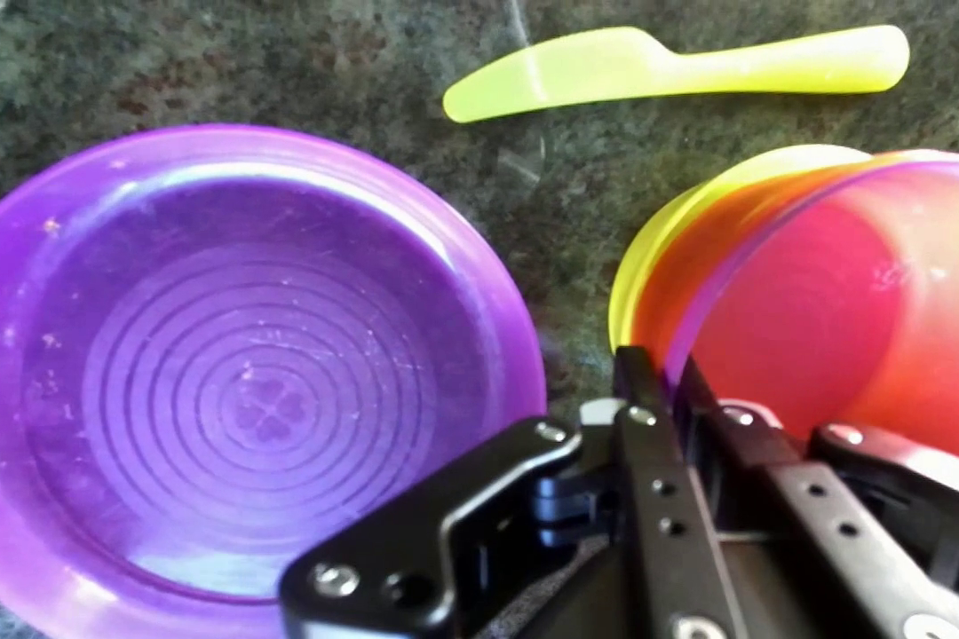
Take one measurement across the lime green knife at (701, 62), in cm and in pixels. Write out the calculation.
Real size ≈ 16.6 cm
Opposite edges: (459, 80), (908, 47)
Size in the image = √((908 - 459)² + (80 - 47)²) = 450 px
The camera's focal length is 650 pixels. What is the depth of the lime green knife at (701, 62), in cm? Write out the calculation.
Distance = focal length · real size / size in the image = 650 · 16.6 / 450 = 24.0 cm
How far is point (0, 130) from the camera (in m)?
0.19
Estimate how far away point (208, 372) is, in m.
0.21
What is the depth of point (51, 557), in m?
0.21
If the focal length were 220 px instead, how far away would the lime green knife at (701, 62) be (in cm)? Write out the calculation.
Distance = focal length · real size / size in the image = 220 · 16.6 / 450 = 8.1 cm
